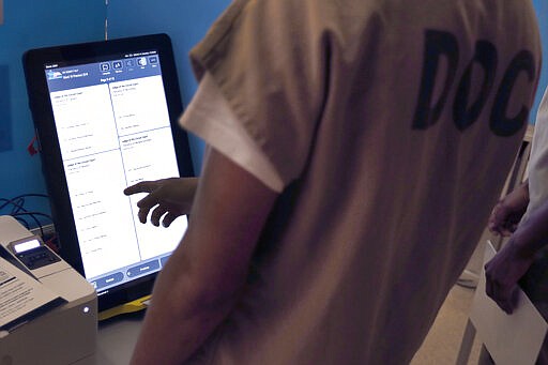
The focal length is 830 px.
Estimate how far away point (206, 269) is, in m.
1.044
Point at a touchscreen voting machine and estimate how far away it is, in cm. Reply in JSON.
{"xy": [108, 154], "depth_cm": 167.8}
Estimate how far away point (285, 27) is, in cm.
97.7
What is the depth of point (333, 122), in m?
0.990
